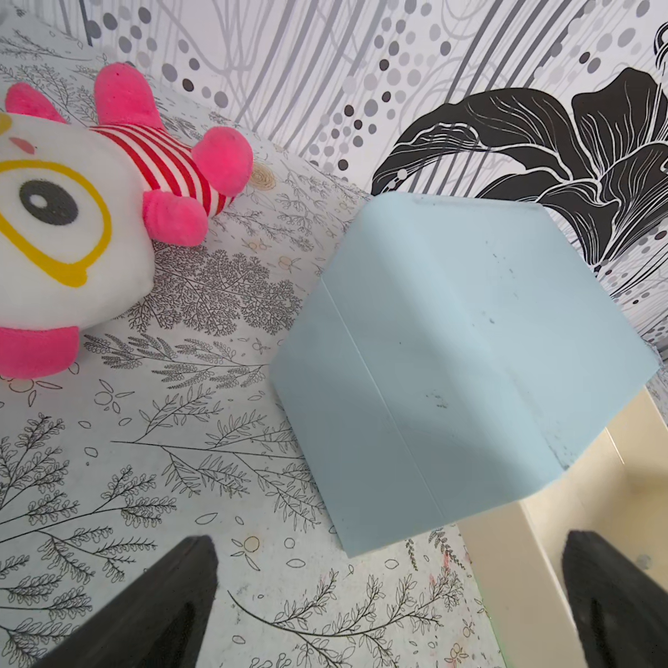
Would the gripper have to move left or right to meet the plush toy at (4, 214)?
left
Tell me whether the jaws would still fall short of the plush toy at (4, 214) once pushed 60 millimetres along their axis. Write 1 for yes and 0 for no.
1
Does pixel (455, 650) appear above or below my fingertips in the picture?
below
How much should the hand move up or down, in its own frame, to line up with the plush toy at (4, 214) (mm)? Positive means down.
-58
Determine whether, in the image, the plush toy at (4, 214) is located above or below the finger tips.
above
